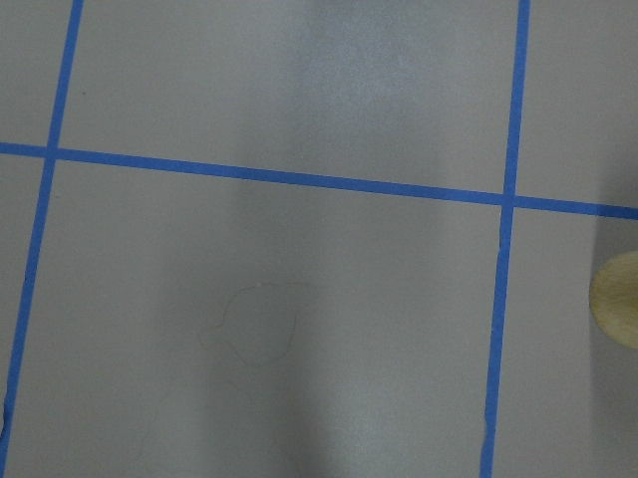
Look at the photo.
The photo places point <281, 381> at a depth of 15.2 inches.
By my estimate, point <324, 453> is 14.9 inches from the camera.
Point <346, 282> lies at roughly 15.4 inches from the camera.
Seen from the camera, point <55, 305> lies at a depth of 15.6 inches.
The photo places point <352, 173> at a depth of 15.6 inches.
In the real scene, point <110, 325> and point <55, 305> are separated by 2.0 inches, point to point.
